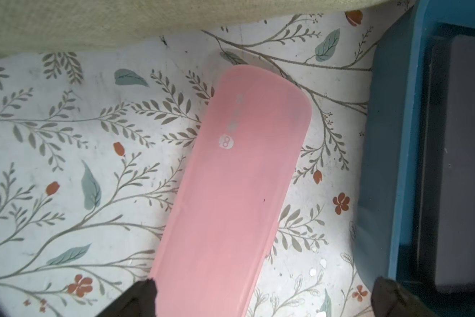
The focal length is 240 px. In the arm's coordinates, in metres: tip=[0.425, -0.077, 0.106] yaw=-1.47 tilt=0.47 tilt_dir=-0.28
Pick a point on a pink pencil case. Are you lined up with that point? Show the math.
Pink pencil case: at (234, 205)
Going straight down, the gripper lands at: (249, 221)
Error right in the image ≈ -0.012 m
Error up in the image ≈ 0.012 m
Image right, in the arm's axes = (cos(yaw), sin(yaw)) = (cos(-1.47), sin(-1.47)) = (0.101, -0.995)
Image up, in the arm's axes = (-sin(yaw), cos(yaw)) = (0.995, 0.101)
Move = error right * image right + error up * image up = -0.012 * (0.101, -0.995) + 0.012 * (0.995, 0.101) = (0.011, 0.013) m
New position = tip + move = (0.425, -0.077) + (0.011, 0.013) = (0.436, -0.064) m
Length of the move = sqrt(0.011^2 + 0.013^2) = 0.017 m
Lined up (within 0.02 m)? 0.017 < 0.02, so yes
